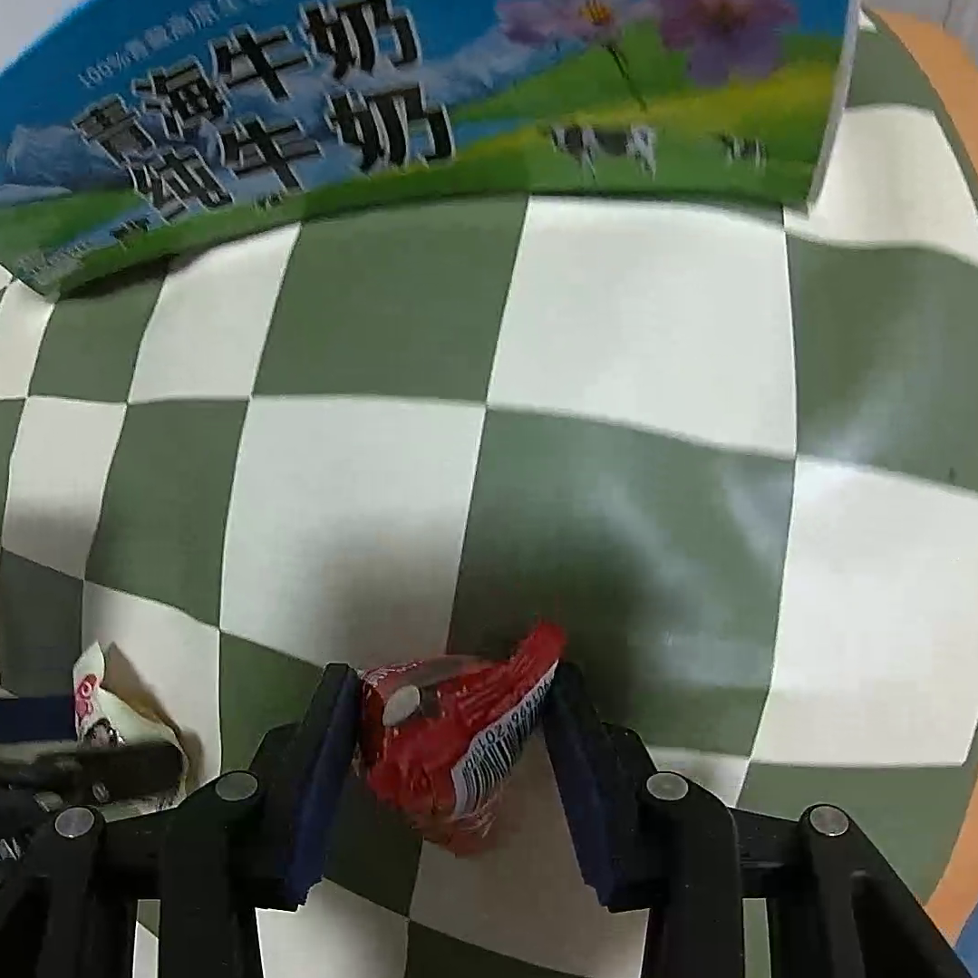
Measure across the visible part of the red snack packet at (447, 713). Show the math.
Real size ≈ 3.7 cm
Endpoints: (363, 676), (522, 746)
Apparent size = √((522 - 363)² + (746 - 676)²) = 174 px
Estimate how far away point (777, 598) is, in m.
0.138
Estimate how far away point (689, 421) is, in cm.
15.0
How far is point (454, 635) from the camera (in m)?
0.160
